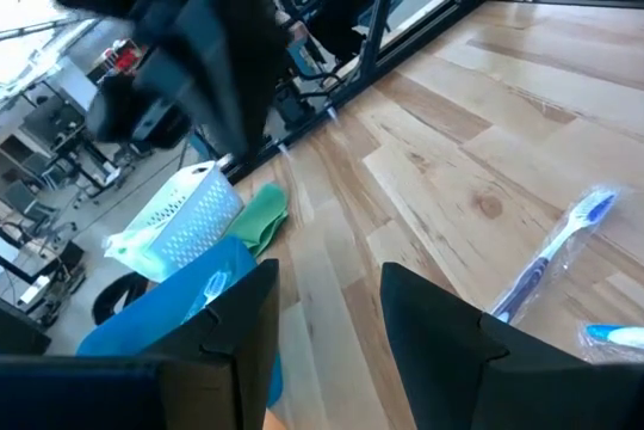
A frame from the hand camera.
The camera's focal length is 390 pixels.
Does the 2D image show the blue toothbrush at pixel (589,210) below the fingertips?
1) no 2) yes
1
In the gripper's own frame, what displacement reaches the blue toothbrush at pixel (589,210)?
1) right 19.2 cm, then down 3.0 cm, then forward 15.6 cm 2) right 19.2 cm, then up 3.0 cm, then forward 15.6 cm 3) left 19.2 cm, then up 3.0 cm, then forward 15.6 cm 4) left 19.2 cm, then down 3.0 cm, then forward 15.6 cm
1
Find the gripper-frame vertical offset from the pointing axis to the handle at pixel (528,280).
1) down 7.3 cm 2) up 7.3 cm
1
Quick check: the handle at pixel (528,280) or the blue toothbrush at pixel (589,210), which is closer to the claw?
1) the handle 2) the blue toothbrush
1
